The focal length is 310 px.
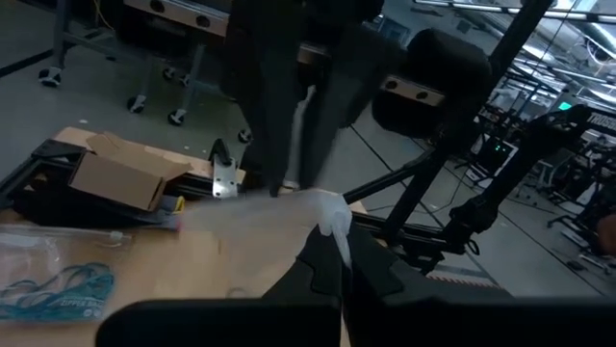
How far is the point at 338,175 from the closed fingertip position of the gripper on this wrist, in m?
2.951

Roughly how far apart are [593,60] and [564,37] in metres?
0.485

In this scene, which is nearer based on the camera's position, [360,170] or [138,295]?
[138,295]

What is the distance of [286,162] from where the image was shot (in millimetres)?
123

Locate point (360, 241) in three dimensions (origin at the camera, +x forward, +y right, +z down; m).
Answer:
(0.085, 0.014, 0.018)

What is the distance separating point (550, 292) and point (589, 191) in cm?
276.8

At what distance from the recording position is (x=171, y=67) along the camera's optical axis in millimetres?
3390

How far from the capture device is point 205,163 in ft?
2.427

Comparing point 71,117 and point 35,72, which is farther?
point 35,72

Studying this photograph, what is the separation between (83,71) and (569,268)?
5.297 metres

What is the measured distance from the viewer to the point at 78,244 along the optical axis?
0.425 m

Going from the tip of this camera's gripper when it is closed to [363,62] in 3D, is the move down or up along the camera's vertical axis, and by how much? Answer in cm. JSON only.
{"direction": "up", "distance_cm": 7.0}

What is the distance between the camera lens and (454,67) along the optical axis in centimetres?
16.0

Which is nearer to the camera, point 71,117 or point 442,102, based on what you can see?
point 442,102

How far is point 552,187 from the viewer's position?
16.451 feet

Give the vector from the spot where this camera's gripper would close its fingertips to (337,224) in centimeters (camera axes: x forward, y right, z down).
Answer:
(-1.1, -0.1, -0.4)

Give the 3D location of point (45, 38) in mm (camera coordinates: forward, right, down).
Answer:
(3008, -2578, -1346)

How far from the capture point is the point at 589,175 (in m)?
4.569

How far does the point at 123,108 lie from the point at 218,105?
1.046 metres

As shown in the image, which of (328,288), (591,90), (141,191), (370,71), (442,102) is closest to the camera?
(328,288)

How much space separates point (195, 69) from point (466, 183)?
3932 mm

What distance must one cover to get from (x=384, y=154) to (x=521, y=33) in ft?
12.092

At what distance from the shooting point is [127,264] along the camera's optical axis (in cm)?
43.2

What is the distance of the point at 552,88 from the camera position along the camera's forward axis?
442.5 centimetres

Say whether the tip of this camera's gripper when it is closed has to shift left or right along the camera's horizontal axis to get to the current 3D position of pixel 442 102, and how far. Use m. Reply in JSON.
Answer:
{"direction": "right", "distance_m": 0.066}

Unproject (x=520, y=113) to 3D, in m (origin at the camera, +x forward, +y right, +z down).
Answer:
(4.651, 3.167, -0.948)

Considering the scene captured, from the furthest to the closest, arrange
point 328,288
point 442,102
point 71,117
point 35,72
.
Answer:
point 35,72, point 71,117, point 442,102, point 328,288
